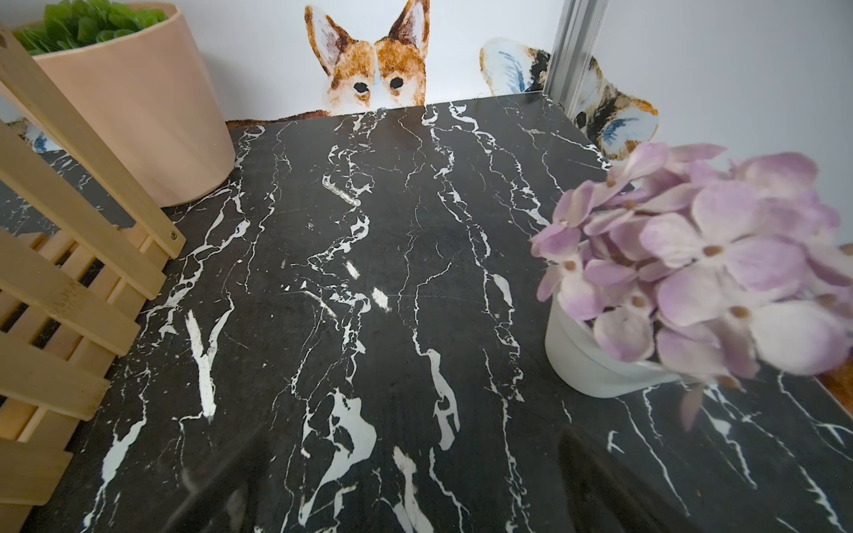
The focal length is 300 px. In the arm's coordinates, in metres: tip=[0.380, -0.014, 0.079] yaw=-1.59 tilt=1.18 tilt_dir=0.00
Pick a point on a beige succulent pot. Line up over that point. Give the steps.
Beige succulent pot: pixel (138, 106)
Spot straight below the gripper: (422, 477)
Gap right in the picture ≈ -0.205 m
Gap up in the picture ≈ 0.204 m
Picture right, in the arm's axes = (cos(yaw), sin(yaw)) = (cos(-1.59), sin(-1.59)) = (-0.019, -1.000)
Picture up, in the arm's axes = (-sin(yaw), cos(yaw)) = (1.000, -0.019)
Move = gap right × picture right + gap up × picture up = -0.205 × (-0.019, -1.000) + 0.204 × (1.000, -0.019) = (0.208, 0.201) m
New position = tip + move = (0.380, -0.014) + (0.208, 0.201) = (0.588, 0.187) m
Length of the move = √(0.208² + 0.201²) = 0.289 m
Lined up to begin with (within 0.02 m)? 0.289 ≥ 0.02, so no
